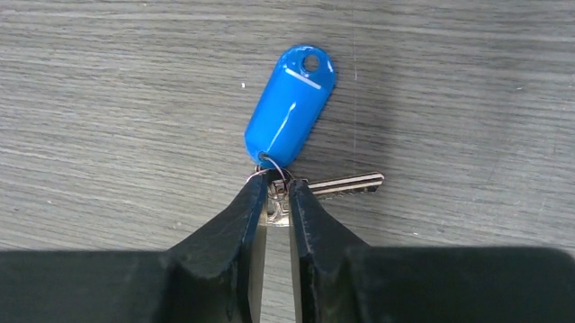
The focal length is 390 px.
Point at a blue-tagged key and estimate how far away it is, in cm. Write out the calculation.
Location: (298, 89)
Opposite edges: (260, 165), (318, 49)
Size in pixels = √((318 − 260)² + (165 − 49)²) = 130 px
Physical size ≈ 4.8 cm
Distance = focal length × physical size / size in pixels = 390 × 4.8 / 130 = 14.4 cm
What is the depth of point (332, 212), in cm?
15.2
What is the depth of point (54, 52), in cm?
17.2
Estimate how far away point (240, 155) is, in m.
0.158
